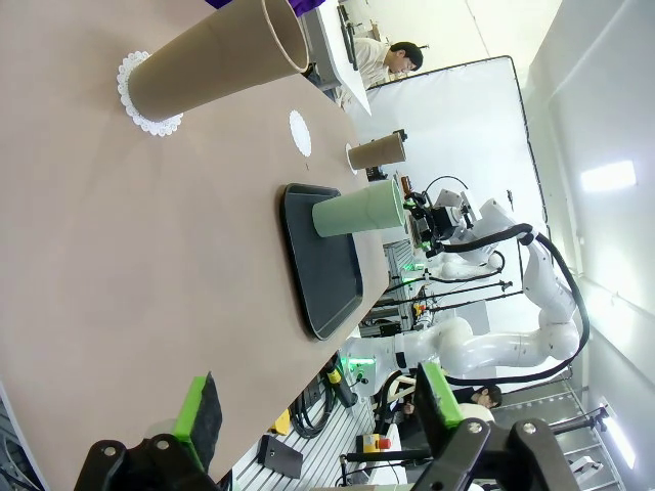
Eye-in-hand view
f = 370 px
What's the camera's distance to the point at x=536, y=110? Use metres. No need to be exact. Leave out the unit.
3.4

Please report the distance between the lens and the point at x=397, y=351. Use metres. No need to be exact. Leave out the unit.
1.0

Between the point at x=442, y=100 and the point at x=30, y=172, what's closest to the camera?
point at x=30, y=172

